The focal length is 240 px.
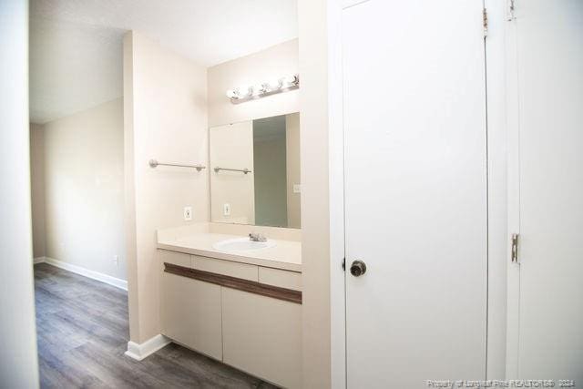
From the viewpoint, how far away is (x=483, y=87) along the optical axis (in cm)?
88

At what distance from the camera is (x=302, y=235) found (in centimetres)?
119

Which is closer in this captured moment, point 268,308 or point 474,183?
point 474,183

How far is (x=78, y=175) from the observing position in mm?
3656

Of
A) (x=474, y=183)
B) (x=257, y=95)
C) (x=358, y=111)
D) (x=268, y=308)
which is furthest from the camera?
(x=257, y=95)

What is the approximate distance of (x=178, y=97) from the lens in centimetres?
213

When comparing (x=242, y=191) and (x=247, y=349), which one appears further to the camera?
(x=242, y=191)

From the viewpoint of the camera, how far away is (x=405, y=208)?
39.2 inches

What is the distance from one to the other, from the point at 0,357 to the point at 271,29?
212 cm

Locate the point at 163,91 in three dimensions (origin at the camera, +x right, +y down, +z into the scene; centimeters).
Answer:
(-107, -86, 201)

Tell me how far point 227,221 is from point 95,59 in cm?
189

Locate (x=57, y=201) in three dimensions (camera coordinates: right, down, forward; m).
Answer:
(-3.93, 0.12, 4.05)

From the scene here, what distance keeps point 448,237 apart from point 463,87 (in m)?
0.57

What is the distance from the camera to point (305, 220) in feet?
3.83

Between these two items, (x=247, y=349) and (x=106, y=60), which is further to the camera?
(x=106, y=60)

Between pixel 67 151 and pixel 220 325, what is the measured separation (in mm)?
4095

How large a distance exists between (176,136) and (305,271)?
168 centimetres

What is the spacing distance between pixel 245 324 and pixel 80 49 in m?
2.56

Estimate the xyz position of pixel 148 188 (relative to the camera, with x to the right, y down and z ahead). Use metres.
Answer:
(-1.12, -0.05, 1.90)

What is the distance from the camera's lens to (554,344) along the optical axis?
2.62ft

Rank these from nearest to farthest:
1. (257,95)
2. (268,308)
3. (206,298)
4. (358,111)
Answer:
(358,111) < (268,308) < (206,298) < (257,95)

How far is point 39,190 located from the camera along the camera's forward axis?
4.23 m

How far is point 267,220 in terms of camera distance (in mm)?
2104
